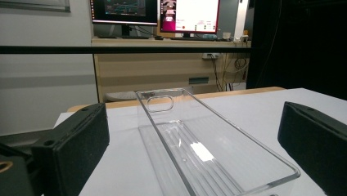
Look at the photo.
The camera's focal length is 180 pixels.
depth from camera for the bin @ column 205, row 150
29.2 cm or so.
Which one's further back, the spot at column 44, row 114 or the spot at column 261, row 109?
Probably the spot at column 44, row 114.
What distance separates the spot at column 26, row 19 from the camera?
The depth is 108.4 cm.
Find the real distance, not the image one, between the bin @ column 205, row 150 and the spot at column 26, row 19.
Straight line: 137.2 cm.
Calculate the distance from the spot at column 261, row 109 to the spot at column 138, row 186.
The distance is about 38.4 cm.
Under 60 cm from the camera, the spot at column 48, row 116?
No
I want to know how far the spot at column 229, row 109 is from the camera.
Around 46.5 cm.
